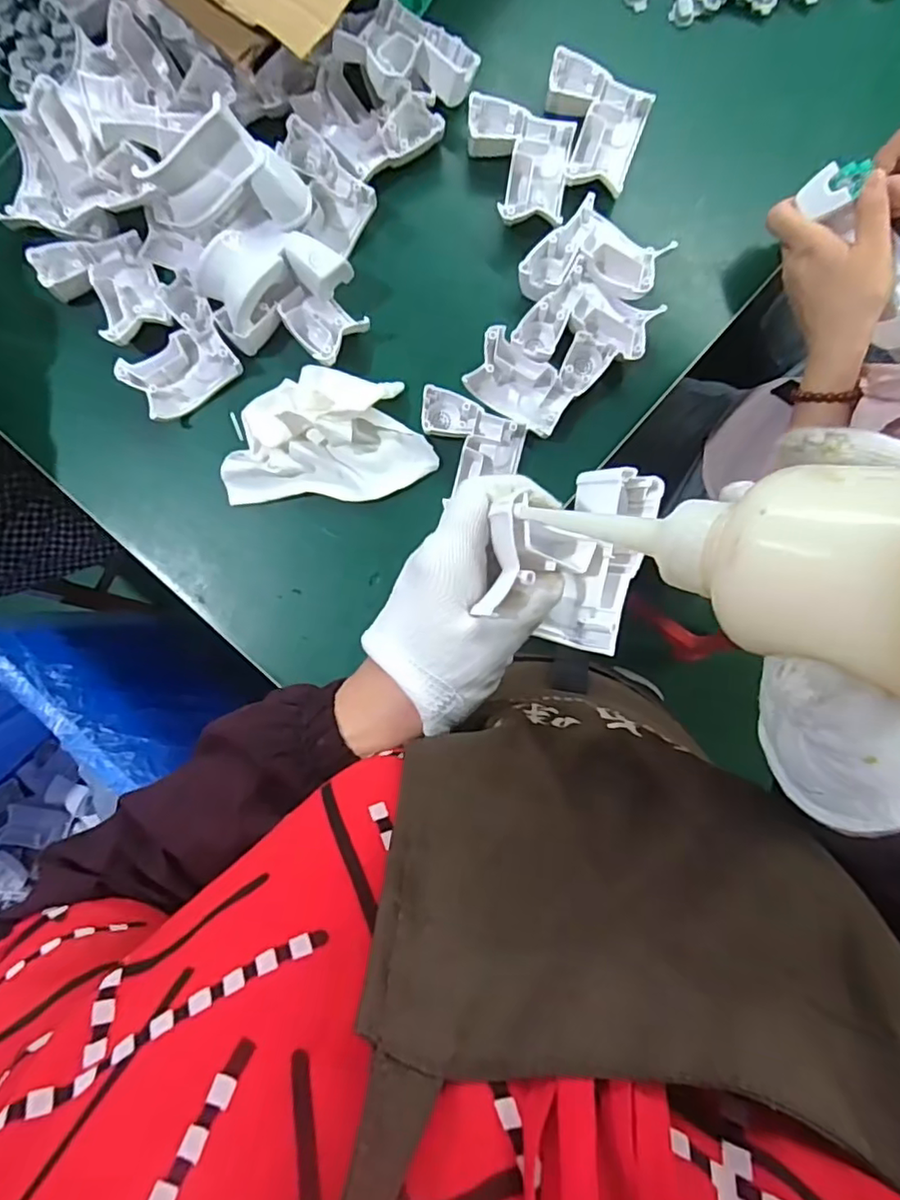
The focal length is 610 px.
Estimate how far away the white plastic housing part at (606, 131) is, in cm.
54.4
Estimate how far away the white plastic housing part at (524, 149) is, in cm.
53.9
